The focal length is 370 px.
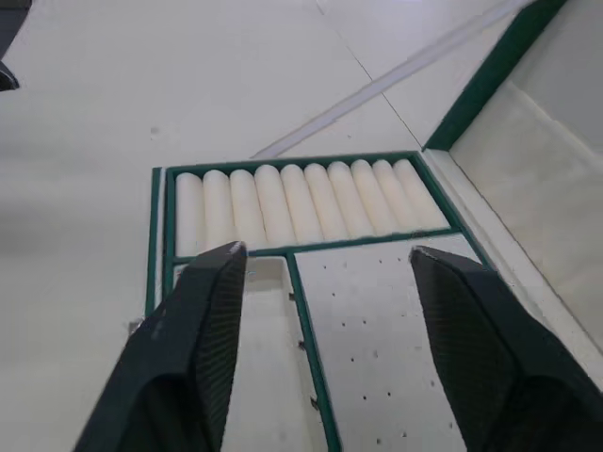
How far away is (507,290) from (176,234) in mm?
150

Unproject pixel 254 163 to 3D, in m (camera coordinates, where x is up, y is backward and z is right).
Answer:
(0.038, -0.219, -0.027)

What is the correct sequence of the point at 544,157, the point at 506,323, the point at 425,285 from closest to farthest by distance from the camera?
the point at 506,323 < the point at 425,285 < the point at 544,157

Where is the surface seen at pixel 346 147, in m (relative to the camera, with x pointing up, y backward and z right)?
(0.070, -0.327, 0.041)

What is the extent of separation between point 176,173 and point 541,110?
8.01 inches

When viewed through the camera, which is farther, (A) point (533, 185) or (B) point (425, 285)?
(A) point (533, 185)

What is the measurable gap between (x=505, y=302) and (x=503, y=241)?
15.0cm

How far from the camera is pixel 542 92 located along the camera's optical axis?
195 mm

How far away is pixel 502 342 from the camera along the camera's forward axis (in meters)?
0.06

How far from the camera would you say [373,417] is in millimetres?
131

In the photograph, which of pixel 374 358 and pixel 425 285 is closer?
pixel 425 285

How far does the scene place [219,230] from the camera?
18.5 centimetres

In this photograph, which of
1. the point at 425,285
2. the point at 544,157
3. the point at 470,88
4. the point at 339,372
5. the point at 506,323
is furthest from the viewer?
the point at 470,88

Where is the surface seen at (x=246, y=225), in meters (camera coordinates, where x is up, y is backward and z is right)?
(0.000, -0.188, -0.027)

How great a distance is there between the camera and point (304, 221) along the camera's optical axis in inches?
7.60

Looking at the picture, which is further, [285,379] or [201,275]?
[285,379]

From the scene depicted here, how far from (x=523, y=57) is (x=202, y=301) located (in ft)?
0.74

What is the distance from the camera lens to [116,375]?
0.06 metres

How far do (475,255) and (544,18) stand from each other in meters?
0.13

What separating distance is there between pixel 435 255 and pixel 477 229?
0.432 ft

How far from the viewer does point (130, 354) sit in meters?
0.06

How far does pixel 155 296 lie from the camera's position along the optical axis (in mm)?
154

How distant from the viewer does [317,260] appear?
0.18 metres
